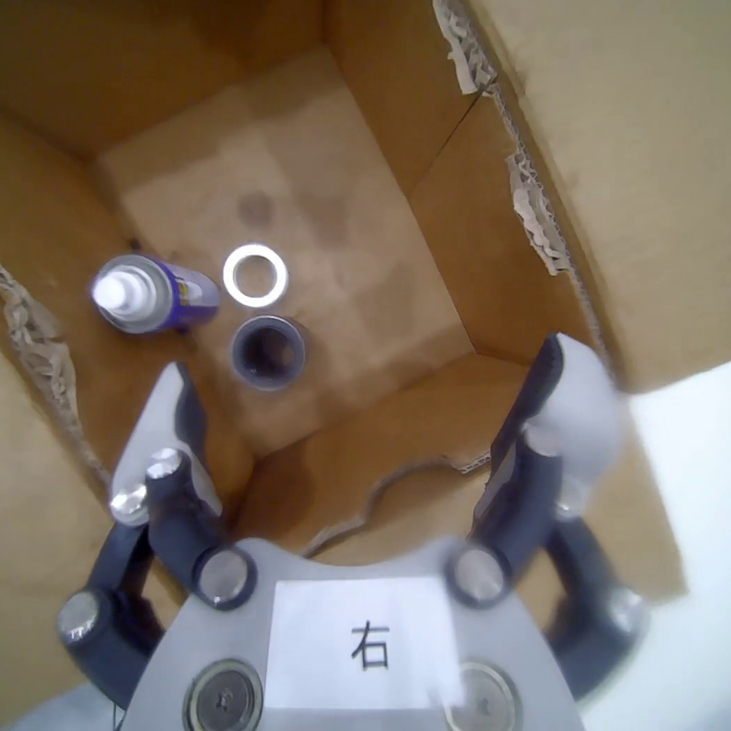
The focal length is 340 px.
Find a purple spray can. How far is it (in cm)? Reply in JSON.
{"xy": [154, 294], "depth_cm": 18.8}
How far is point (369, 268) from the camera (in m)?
0.290
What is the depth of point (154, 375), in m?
0.215
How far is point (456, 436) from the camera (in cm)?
17.7
